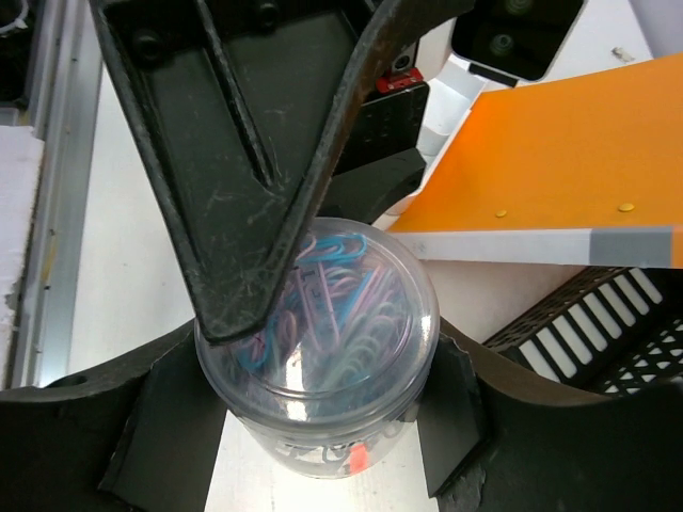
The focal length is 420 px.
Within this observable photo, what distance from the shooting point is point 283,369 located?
0.295ft

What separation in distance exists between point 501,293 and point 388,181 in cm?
27.2

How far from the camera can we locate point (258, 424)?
0.293 feet

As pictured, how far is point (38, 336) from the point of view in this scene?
13.43 inches

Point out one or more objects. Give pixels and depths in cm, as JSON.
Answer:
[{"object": "jar", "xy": [320, 341], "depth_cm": 9.2}]

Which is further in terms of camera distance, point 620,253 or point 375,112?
point 620,253

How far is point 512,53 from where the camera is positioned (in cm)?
16.7

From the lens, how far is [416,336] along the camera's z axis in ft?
0.305

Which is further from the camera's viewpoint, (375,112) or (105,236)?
(105,236)

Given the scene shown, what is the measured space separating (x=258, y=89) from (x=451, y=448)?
0.305 ft

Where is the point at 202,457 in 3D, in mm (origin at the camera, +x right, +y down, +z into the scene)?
(-36, 50, 106)

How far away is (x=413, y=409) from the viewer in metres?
0.116

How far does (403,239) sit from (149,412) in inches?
12.62

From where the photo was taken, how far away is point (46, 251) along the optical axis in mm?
368

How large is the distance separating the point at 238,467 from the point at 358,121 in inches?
11.13

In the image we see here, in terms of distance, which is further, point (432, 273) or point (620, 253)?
point (432, 273)

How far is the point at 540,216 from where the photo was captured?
0.299m

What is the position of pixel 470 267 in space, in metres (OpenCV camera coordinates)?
(0.128, 0.005, 0.418)
